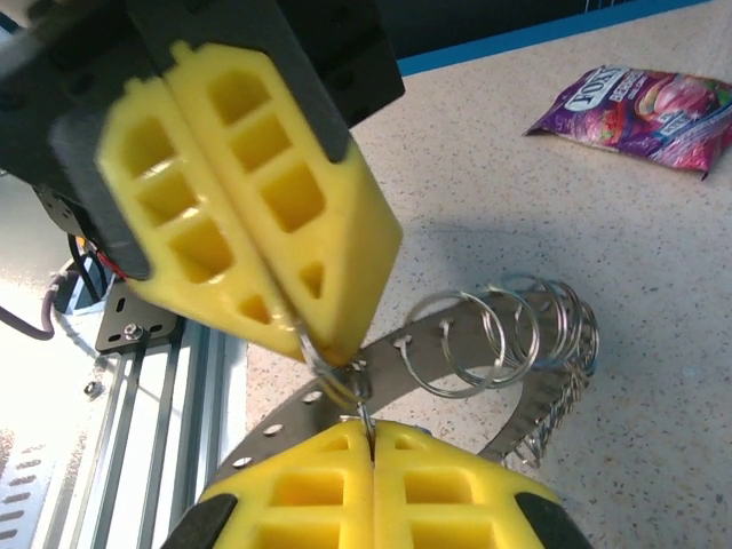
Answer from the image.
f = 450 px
### Q: in the tool frame, how should the end effector translate to align with the snack packet @ [669, 119]? Roughly is fine.
right: 25 centimetres, then up: 3 centimetres

### Teleop check — nudging the hand 61 centimetres forward, would it still be short of the snack packet @ [669, 119]?
nope

